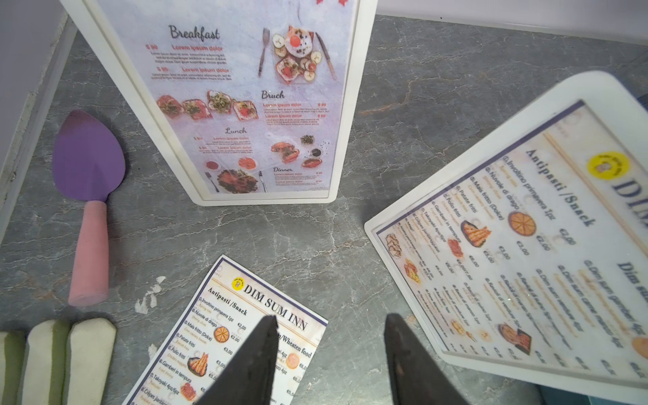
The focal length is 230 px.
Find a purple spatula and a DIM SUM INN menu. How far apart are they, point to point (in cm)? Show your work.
Purple spatula: pixel (88, 166), depth: about 26.4 cm
DIM SUM INN menu: pixel (235, 298), depth: about 24.9 cm
Gap in the image plane: about 22.4 cm
Depth gap = 26.4 - 24.9 = 1.5 cm
Straight-line distance = sqrt(gap in the image plane^2 + depth gap^2) = sqrt(22.4^2 + 1.5^2) = 22.5 cm
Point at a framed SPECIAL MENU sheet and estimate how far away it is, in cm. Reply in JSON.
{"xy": [237, 78], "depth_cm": 15.7}
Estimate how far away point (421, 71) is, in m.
0.377
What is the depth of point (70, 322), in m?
0.227
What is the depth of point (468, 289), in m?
0.195
